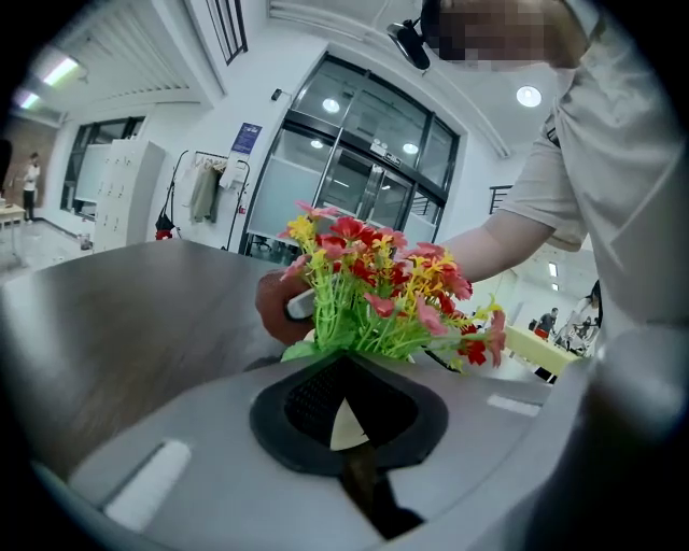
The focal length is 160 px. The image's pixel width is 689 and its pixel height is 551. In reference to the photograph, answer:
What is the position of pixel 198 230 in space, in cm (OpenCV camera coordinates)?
(-194.1, -54.9, 170.9)

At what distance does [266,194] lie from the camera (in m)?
2.204

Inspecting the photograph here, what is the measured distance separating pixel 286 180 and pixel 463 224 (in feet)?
11.750

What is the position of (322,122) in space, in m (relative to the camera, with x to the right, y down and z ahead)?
(-0.345, -2.376, 2.023)

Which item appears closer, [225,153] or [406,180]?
[225,153]

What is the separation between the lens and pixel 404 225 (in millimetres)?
2864

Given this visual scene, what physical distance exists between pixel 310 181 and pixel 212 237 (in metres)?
1.646

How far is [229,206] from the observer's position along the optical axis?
1777 millimetres

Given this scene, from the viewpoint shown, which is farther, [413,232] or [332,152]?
[413,232]

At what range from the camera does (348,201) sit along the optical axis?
2583mm

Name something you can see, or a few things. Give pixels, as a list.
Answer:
- green stems (361, 322)
- flower pot (346, 425)

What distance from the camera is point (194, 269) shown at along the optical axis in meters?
0.322

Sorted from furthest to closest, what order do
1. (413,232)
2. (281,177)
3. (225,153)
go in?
(413,232) > (281,177) > (225,153)

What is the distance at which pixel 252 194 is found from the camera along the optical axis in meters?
2.071

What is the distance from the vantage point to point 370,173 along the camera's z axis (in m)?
2.517

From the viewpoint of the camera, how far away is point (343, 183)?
8.133 feet

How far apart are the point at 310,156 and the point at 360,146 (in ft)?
2.709

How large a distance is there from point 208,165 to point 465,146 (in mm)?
4745
